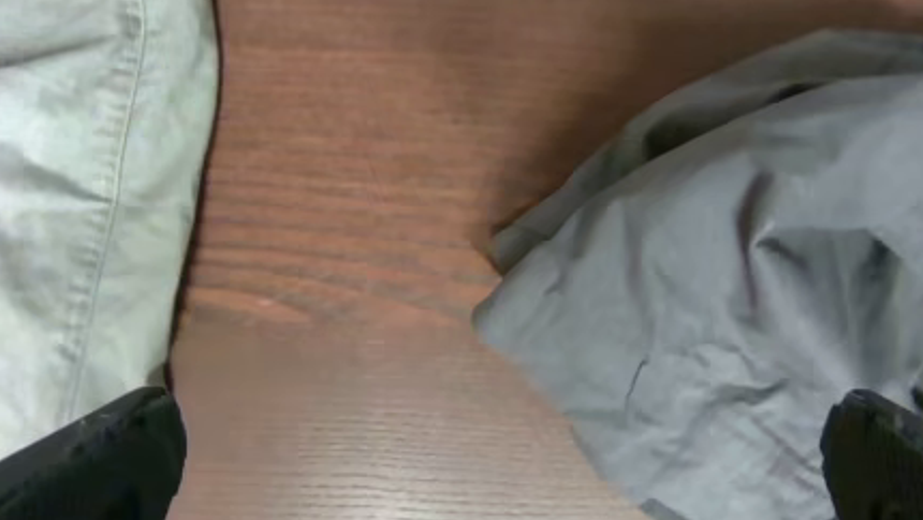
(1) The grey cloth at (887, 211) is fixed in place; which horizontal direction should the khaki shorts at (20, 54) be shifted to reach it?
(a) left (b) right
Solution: b
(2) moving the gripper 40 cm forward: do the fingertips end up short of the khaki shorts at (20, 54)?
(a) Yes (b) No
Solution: b
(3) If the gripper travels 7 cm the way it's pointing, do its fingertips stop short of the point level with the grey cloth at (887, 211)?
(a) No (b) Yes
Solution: b
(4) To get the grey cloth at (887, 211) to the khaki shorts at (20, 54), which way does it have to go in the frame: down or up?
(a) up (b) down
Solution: a
